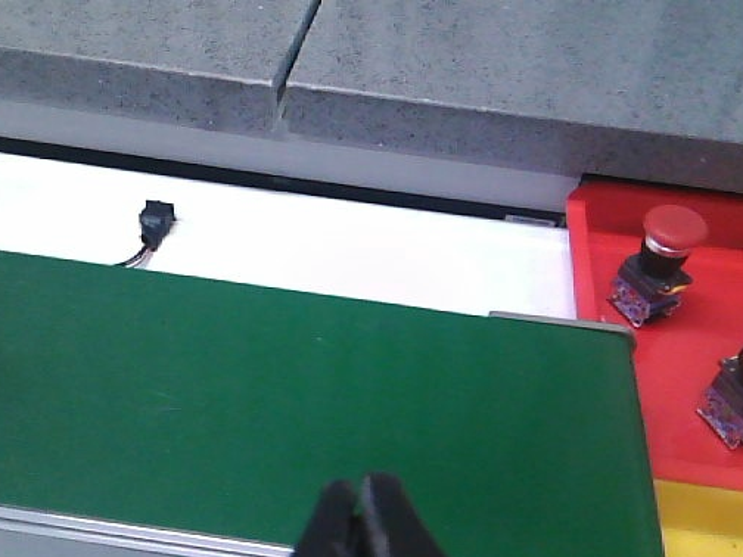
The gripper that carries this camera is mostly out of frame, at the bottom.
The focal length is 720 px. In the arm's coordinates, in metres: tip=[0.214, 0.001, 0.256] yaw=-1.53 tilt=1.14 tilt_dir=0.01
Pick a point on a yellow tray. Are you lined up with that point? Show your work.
Yellow tray: pixel (717, 529)
Going straight down, the gripper lands: below the picture
Gap right in the picture ~ 0.197 m
Gap up in the picture ~ 0.138 m
Picture right, in the arm's axes = (cos(yaw), sin(yaw)) = (cos(-1.53), sin(-1.53)) = (0.041, -0.999)
Picture up, in the arm's axes = (-sin(yaw), cos(yaw)) = (0.999, 0.041)
Move = gap right * picture right + gap up * picture up = 0.197 * (0.041, -0.999) + 0.138 * (0.999, 0.041) = (0.146, -0.191) m
Target = tip + move = (0.214, 0.001) + (0.146, -0.191) = (0.360, -0.190) m
Distance to move = sqrt(0.146**2 + (-0.191)**2) = 0.240 m
Lined up (within 0.02 m)? 0.240 >= 0.02, so no
